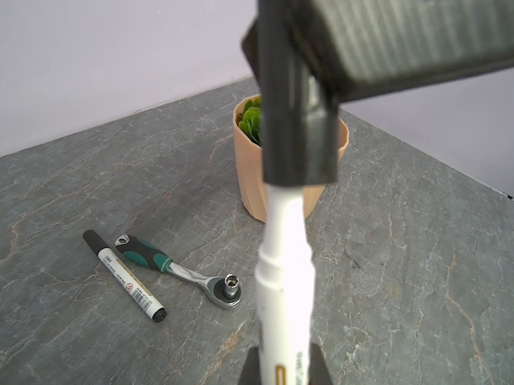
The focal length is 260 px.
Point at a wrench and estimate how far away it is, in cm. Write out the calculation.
Pixel: (222, 289)
Opposite edges: (121, 235), (240, 298)
Apparent span = √((240 − 121)² + (298 − 235)²) = 135 px
True span ≈ 15.2 cm
Depth = focal length × true span / apparent span = 260 × 15.2 / 135 = 29.3 cm
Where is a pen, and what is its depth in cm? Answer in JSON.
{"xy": [154, 309], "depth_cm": 24.9}
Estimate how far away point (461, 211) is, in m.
0.439
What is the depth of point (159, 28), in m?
0.461
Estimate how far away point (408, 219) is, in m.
0.406
